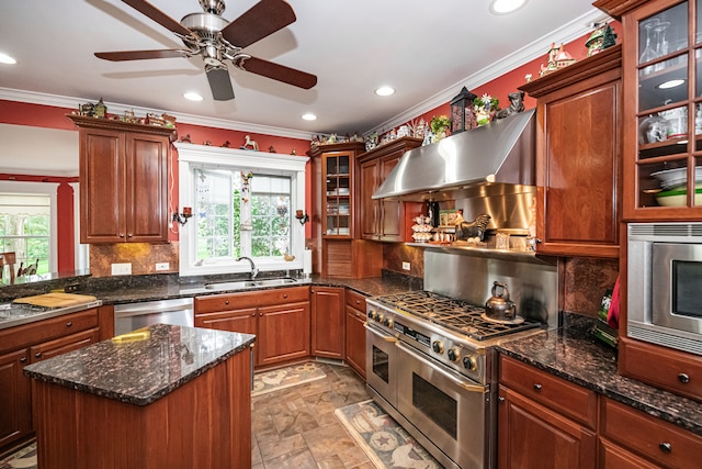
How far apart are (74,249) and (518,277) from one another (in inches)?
163

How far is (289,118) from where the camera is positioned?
11.9 ft

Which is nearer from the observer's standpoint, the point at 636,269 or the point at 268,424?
the point at 636,269

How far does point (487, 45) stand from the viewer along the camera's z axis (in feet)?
7.23

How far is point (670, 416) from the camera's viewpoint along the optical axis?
3.57 ft

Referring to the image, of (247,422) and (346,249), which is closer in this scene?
(247,422)

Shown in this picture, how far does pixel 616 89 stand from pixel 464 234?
130 cm

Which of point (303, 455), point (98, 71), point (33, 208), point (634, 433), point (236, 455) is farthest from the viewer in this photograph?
point (33, 208)

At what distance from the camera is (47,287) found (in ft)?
9.26

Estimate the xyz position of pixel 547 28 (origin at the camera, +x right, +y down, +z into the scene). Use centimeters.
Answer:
(125, -131, 201)

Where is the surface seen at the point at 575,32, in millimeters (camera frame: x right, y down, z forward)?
(1397, -1257, 1966)

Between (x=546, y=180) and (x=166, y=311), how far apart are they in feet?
10.4

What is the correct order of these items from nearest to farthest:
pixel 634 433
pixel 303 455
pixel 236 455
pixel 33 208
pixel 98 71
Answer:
pixel 634 433 → pixel 236 455 → pixel 303 455 → pixel 98 71 → pixel 33 208

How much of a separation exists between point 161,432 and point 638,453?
5.89 feet

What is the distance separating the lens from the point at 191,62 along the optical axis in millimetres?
2430

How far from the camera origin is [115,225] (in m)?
3.00

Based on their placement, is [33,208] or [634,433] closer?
[634,433]

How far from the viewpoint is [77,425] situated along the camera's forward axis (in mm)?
1204

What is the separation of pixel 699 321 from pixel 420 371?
4.73ft

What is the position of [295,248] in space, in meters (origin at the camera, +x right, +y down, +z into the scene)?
(-0.73, 0.19, 4.16)

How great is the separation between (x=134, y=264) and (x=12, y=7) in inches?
88.7

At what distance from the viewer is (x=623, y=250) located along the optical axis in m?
1.35

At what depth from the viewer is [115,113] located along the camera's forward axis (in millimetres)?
3209
